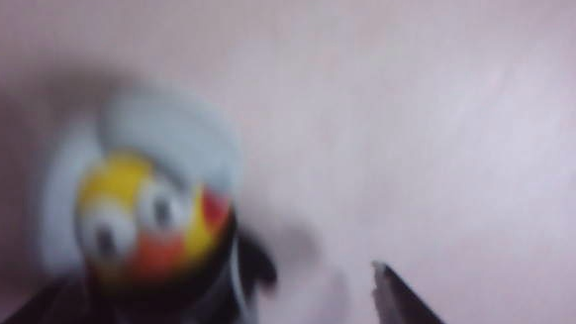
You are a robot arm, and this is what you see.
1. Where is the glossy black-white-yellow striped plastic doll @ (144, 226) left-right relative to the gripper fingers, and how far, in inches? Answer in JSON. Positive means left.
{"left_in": 0.5}
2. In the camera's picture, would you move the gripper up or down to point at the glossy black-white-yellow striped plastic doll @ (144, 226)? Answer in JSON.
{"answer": "up"}
